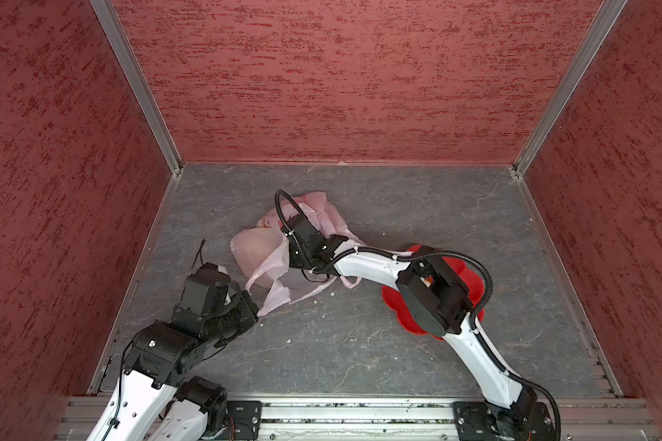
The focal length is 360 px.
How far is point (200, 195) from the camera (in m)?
1.160
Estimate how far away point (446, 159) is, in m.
1.246
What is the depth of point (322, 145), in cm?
121.4
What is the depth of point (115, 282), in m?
0.942
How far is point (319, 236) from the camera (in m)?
0.815
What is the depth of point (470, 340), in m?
0.610
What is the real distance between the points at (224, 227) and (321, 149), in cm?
40.7
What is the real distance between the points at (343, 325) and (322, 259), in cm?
23.6
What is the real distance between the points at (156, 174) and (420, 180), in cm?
86.2
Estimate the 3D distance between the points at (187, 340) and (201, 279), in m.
0.091
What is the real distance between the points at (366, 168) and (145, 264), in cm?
75.0
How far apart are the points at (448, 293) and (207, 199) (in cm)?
81.3
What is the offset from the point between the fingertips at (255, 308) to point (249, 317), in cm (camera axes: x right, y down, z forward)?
1.1, -1.6, -10.7
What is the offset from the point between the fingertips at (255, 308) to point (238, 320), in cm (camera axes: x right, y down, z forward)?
-0.8, -1.0, -10.8
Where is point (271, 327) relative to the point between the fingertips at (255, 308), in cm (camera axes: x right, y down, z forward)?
1.1, 8.7, 13.3
